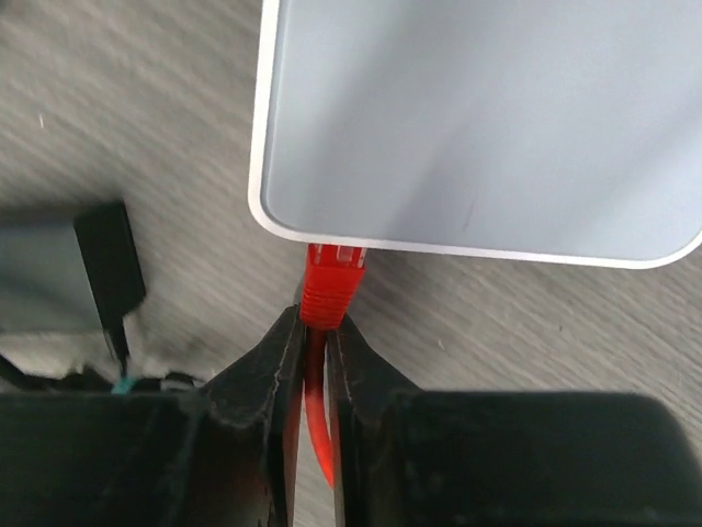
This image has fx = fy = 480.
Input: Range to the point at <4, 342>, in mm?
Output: I'd estimate 168 mm.
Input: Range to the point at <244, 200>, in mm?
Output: I'd estimate 141 mm.
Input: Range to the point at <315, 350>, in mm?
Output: I'd estimate 125 mm.
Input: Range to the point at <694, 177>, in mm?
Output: I'd estimate 99 mm.
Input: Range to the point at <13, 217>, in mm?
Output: I'd estimate 133 mm.
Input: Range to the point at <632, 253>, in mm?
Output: I'd estimate 112 mm.
